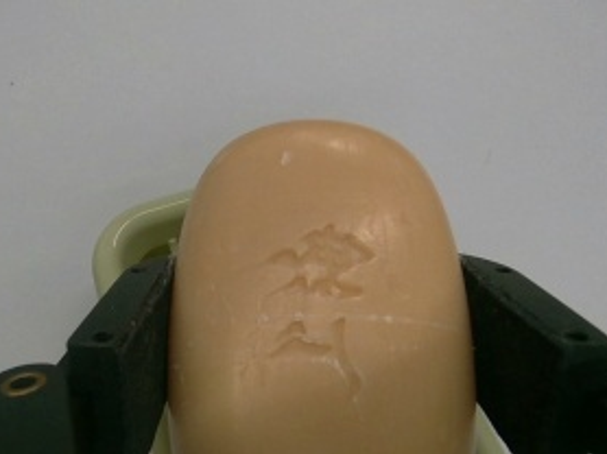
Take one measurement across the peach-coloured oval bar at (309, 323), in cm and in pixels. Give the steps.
Physical size ≈ 5.2 cm
Opposite edges: (173, 323), (468, 323)
Apparent size = 468 - 173 = 295 px
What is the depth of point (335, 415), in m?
0.07
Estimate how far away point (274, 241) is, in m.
0.08
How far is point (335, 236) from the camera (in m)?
0.08
